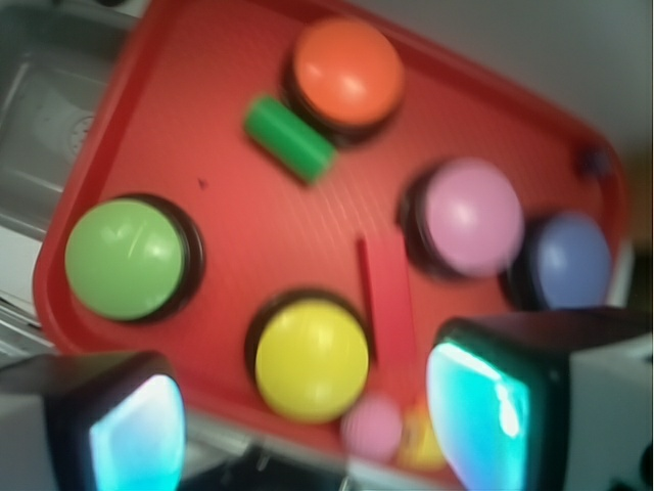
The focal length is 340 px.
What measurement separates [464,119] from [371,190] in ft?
0.32

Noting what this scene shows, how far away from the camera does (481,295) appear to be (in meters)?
0.26

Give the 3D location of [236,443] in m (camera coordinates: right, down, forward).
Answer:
(-0.052, 0.134, 0.229)

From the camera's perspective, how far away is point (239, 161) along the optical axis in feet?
0.77

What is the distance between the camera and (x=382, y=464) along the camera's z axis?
0.23m

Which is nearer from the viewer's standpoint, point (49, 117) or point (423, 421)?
point (423, 421)

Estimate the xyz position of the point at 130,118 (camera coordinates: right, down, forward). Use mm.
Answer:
(-125, -91, 226)

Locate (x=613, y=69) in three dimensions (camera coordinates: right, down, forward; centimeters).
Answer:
(22.0, -13.2, 21.5)

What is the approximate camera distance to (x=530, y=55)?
9.37 inches

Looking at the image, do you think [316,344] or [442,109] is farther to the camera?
[442,109]

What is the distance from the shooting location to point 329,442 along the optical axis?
0.738 ft

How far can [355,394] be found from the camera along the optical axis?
0.700 ft

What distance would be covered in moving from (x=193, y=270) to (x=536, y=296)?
0.24m

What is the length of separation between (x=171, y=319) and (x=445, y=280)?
0.651 feet

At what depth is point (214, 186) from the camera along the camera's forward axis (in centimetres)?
23.3

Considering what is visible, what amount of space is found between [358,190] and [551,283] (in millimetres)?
154

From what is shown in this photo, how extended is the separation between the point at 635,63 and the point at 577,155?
8.5cm

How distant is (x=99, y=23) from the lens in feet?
0.79

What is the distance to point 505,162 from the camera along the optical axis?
261 millimetres

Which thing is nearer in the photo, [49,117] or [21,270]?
[21,270]

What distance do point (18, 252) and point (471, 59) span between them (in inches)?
14.46
